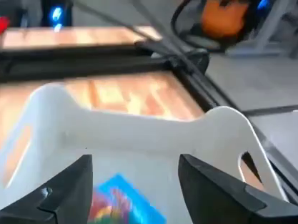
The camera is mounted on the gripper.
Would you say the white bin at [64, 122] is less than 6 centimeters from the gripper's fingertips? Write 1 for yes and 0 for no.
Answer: 0
